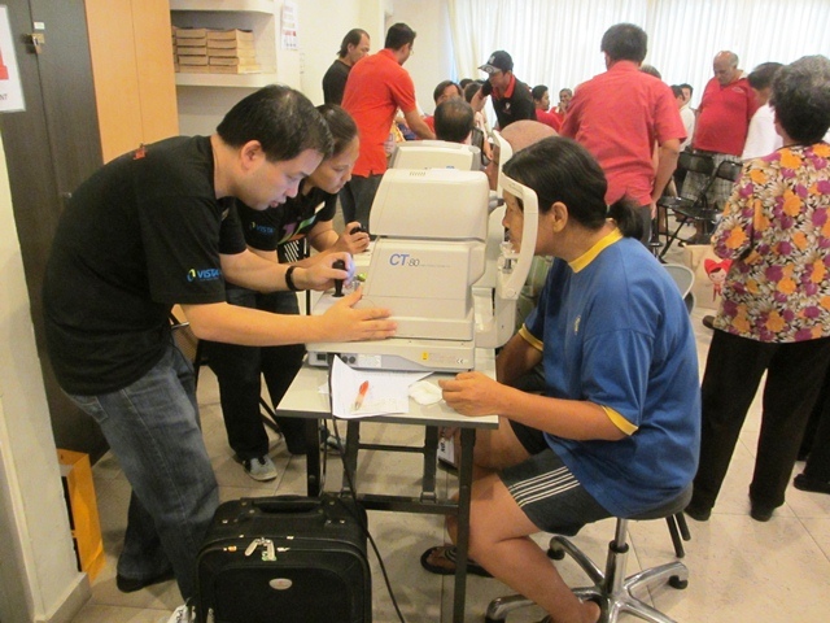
At full length, the blue polo shirt with yellow collar seen at (621, 373) measures close to 0.71 meters.
At full length, the cardboard box seen at (82, 510) measures close to 0.41 meters.
For the sandal seen at (448, 562), the width is 0.10 meters.
The straight-line distance between the cardboard box seen at (82, 510) and the blue polo shirt with yellow collar seen at (621, 373) is 1.76 meters.
The camera is separated from the cardboard box seen at (82, 510) by 2.97 meters.
The camera is separated from the blue polo shirt with yellow collar seen at (621, 373) by 2.34 meters.
The real width of the blue polo shirt with yellow collar seen at (621, 373) is roughly 0.40 meters.
Between the black sneaker seen at (140, 582) and the man in black polo shirt seen at (187, 265), the one that lies farther from the camera is the black sneaker.
